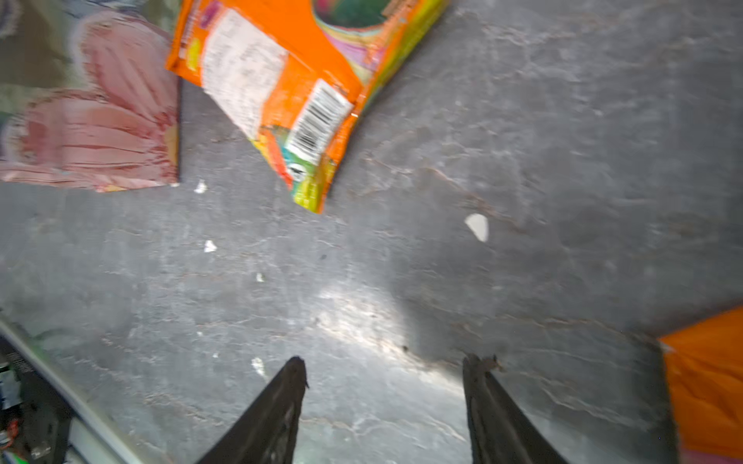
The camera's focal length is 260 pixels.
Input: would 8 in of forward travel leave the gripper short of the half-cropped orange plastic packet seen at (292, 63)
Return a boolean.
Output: false
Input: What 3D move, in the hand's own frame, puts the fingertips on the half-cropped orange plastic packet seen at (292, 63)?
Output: left 1.6 in, then up 3.7 in, then forward 3.3 in
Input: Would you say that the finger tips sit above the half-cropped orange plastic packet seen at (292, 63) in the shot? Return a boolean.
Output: false
